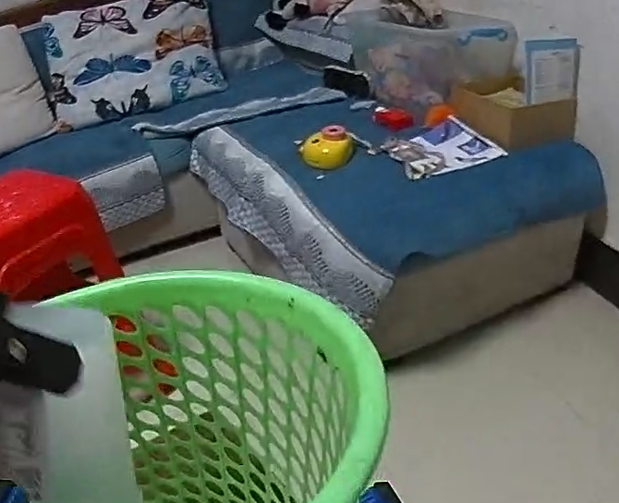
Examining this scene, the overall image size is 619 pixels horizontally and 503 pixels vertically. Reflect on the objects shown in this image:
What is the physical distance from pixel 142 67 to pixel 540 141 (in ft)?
4.237

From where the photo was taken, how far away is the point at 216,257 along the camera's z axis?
160.0 centimetres

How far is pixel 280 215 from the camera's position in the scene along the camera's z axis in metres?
1.153

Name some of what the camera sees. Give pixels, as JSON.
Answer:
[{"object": "green mesh basket", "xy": [279, 412]}]

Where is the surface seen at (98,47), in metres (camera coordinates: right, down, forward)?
(-0.697, -0.737, 1.814)

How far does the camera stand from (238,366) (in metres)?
0.376

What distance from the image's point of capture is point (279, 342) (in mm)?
350

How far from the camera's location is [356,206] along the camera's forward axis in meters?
1.074

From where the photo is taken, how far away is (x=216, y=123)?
1.549 metres

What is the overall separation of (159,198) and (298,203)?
1.865 feet

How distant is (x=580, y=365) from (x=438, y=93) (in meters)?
0.737

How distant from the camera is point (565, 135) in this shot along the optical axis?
131.0 centimetres

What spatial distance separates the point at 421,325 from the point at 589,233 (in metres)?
0.589

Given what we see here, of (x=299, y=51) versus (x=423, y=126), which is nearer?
(x=423, y=126)

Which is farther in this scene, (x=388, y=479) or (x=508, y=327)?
(x=508, y=327)

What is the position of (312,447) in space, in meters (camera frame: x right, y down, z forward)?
(0.004, 0.124, 0.350)

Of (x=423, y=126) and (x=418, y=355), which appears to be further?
(x=423, y=126)

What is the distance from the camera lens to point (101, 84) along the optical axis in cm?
179.8
